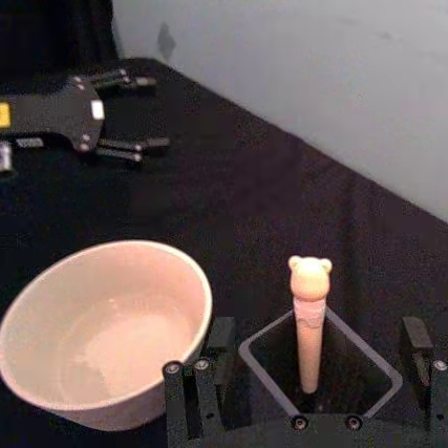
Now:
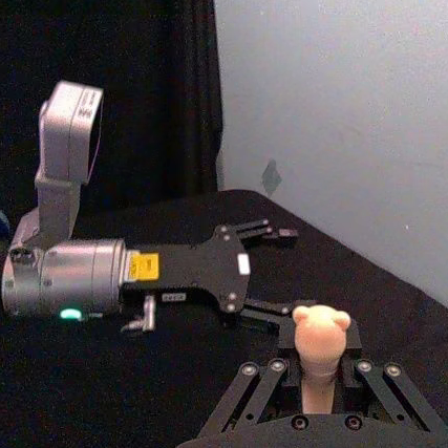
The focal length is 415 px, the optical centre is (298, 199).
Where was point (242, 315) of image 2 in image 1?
[99, 153]
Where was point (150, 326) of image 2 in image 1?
[6, 167]
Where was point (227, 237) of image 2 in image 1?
[81, 87]
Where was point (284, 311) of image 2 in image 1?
[138, 148]
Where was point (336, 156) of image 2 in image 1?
[220, 12]
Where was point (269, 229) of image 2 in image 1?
[126, 79]
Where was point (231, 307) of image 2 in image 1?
[84, 147]
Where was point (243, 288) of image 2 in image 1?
[97, 130]
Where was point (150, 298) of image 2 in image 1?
[4, 143]
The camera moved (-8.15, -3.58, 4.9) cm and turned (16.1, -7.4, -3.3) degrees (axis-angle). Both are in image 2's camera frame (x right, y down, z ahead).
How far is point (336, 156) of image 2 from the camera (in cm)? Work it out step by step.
In image 1: (220, 12)
Lens distortion: small
With the camera's turn undone = (220, 12) rotated by (-16.1, 7.4, 3.3) degrees = (285, 139)
Parallax in x = 285 - 336 = -51 px
Pixels from centre = 285 - 298 = -13 px
Depth = (focal length * move right - pixels from centre * move ahead) / parallax = (415 * (-8.15) - (-13) * 4.9) / (-51) = (-3382.25 - (-63.7)) / (-51) = -3318.55 / (-51) = 65.1 cm
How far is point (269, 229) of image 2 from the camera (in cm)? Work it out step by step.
In image 1: (126, 79)
Lens distortion: small
With the camera's turn undone = (126, 79) rotated by (-16.1, 7.4, 3.3) degrees = (195, 194)
Parallax in x = 195 - 269 = -74 px
Pixels from centre = 195 - 298 = -103 px
Depth = (focal length * move right - pixels from centre * move ahead) / parallax = (415 * (-8.15) - (-103) * 4.9) / (-74) = (-3382.25 - (-504.7)) / (-74) = -2877.55 / (-74) = 38.9 cm
